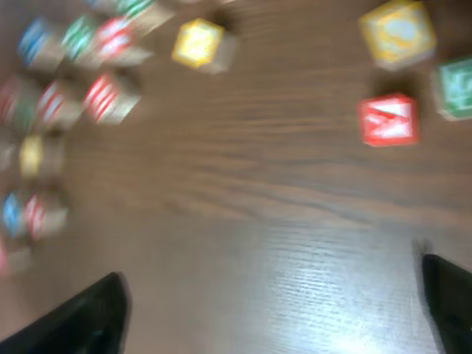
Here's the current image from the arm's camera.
Does the direction the gripper faces take it within 50 mm of the yellow block @ (x=201, y=34)?
Answer: no
tool tip to the green-edged block @ (x=471, y=78), distance please
Answer in mm.
Answer: 182 mm.
How far away along the pointing direction is the yellow block @ (x=201, y=34) from the gripper fingertips? Answer in mm.
Answer: Something like 210 mm.
